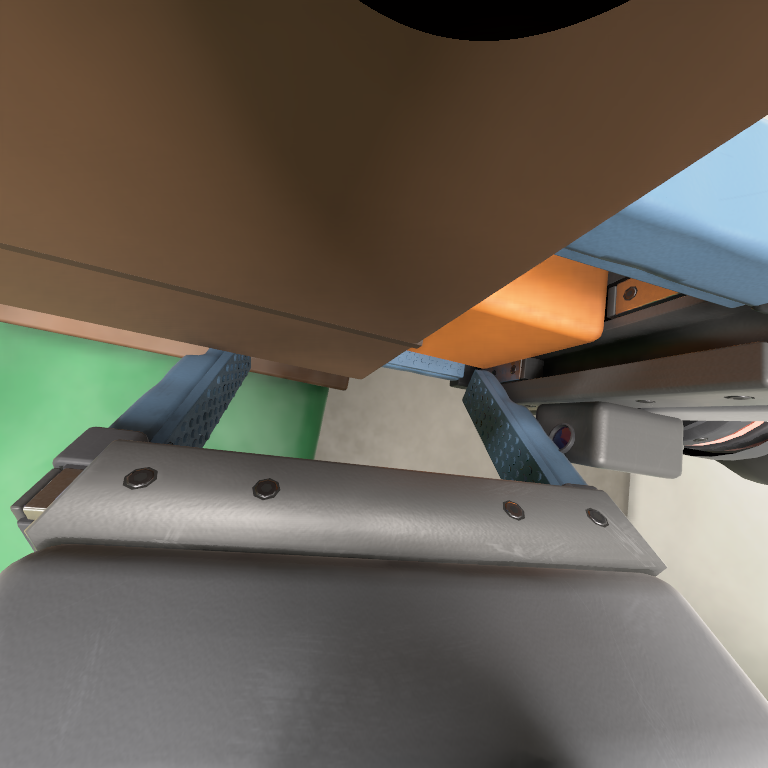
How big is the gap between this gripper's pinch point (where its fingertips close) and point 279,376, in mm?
59

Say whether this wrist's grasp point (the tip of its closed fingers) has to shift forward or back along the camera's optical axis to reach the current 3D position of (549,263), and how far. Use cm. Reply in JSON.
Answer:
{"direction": "back", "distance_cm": 6.2}

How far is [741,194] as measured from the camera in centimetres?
4.2

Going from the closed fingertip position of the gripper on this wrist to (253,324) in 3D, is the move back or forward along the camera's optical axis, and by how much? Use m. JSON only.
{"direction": "back", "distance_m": 0.084}

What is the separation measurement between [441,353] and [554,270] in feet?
0.191

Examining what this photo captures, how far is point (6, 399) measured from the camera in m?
0.156

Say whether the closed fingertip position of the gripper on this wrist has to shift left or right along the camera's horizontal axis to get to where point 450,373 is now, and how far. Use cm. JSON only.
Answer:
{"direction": "right", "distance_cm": 4.5}

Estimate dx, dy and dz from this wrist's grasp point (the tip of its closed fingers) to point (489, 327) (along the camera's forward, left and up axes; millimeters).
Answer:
(-54, -43, 10)

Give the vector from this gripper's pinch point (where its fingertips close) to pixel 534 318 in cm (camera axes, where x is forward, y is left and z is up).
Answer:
(-6.3, -5.2, 1.1)

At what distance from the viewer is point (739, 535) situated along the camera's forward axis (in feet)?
2.707

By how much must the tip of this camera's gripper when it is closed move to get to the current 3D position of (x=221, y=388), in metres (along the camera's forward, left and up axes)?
(-0.044, 0.049, -0.009)

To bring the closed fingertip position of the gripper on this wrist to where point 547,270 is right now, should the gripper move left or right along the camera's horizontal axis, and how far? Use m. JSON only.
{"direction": "right", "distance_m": 0.057}

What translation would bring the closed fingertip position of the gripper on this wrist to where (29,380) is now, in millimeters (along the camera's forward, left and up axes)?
(7, 175, -6)

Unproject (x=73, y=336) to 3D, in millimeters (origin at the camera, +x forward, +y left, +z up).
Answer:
(161, 162, 25)

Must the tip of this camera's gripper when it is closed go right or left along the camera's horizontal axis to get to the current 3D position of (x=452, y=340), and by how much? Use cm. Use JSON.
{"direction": "right", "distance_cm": 3.5}

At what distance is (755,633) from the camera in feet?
2.505

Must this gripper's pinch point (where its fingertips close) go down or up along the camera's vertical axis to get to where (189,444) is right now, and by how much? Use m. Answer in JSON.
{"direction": "down", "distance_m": 0.025}

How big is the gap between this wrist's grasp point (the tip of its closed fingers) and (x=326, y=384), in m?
0.043

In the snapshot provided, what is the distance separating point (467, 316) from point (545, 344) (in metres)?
0.033

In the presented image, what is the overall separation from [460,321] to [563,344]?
36mm
